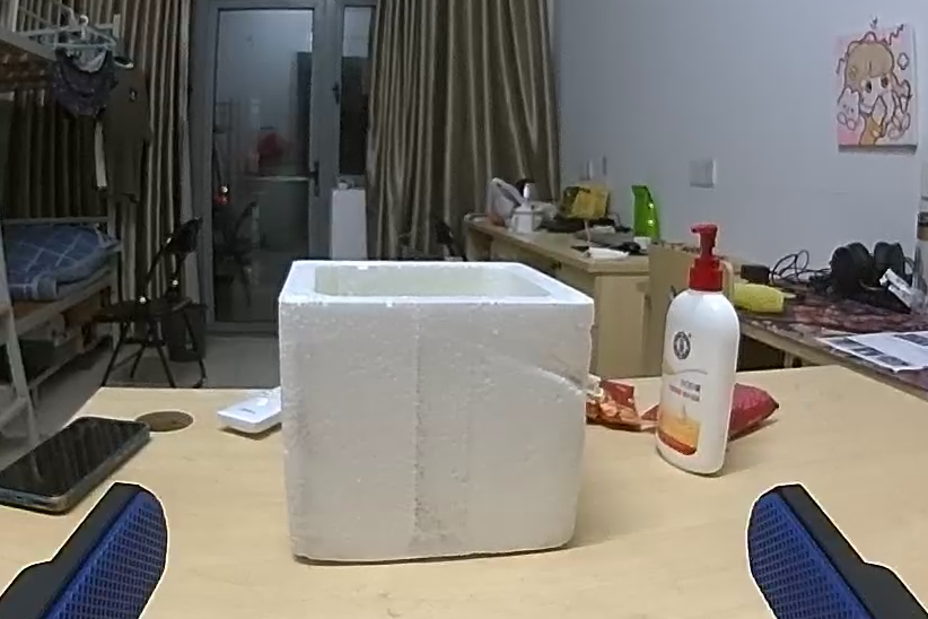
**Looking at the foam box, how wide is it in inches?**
6.9 in.

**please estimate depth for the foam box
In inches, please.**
15.2 in.

